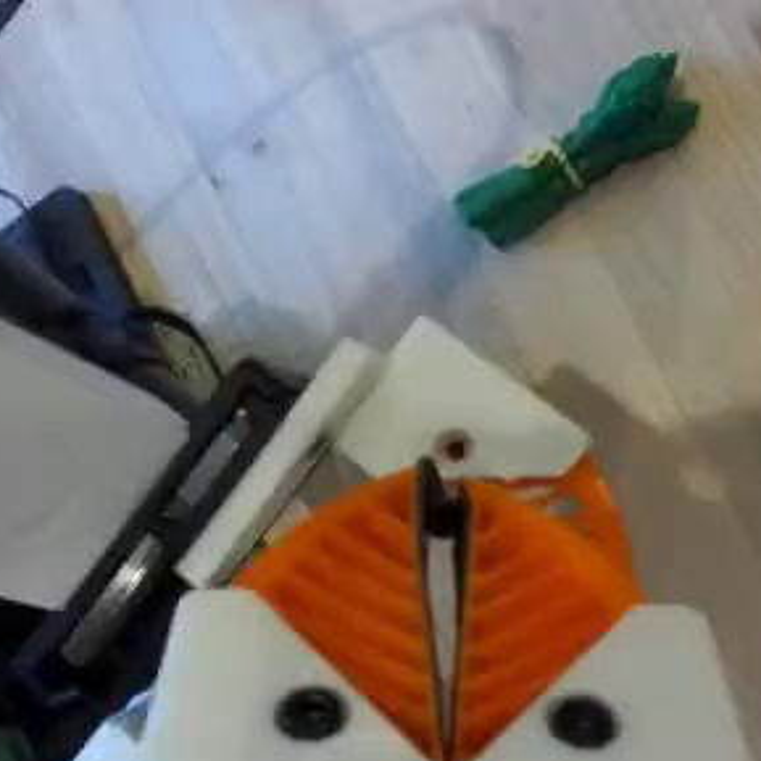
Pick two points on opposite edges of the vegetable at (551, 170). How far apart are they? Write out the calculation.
Physical size: about 9.6 cm
Edge pixels: (470, 225), (678, 86)
Apparent size = sqrt((678 - 470)^2 + (225 - 86)^2) = 250 px
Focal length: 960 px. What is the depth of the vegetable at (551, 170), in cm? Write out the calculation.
Distance from the camera = focal length * physical size / apparent size = 960 * 9.6 / 250 = 36.9 cm
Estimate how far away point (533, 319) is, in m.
0.402
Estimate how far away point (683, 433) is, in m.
0.386
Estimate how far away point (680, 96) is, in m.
0.380
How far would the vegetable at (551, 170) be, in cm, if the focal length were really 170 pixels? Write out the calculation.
Distance from the camera = focal length * physical size / apparent size = 170 * 9.6 / 250 = 6.5 cm
